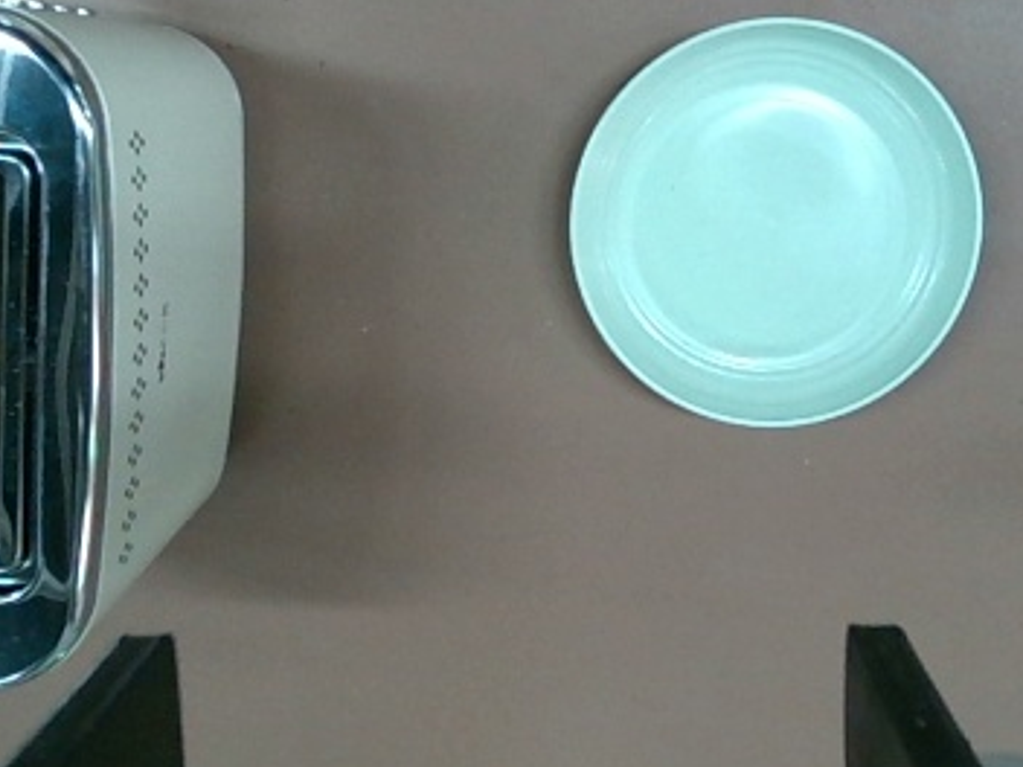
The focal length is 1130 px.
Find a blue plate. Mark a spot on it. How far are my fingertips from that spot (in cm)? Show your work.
Where the fingertips would meet: pixel (519, 656), depth ≈ 16.4 cm
Blue plate: pixel (777, 187), depth ≈ 55.8 cm
Forward = object depth − fingertip depth = 55.8 − 16.4 = 39.4 cm
Right of the fingertips ≈ 10.3 cm
Down from the fingertips ≈ -8.3 cm
Distance = √(forward² + right² + down²) = √(39.4² + 10.3² + (-8.3)²) = 41.6 cm
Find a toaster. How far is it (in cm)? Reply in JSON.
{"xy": [36, 161], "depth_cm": 37.7}
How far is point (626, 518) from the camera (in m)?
0.587
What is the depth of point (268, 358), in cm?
57.3
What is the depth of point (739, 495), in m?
0.586
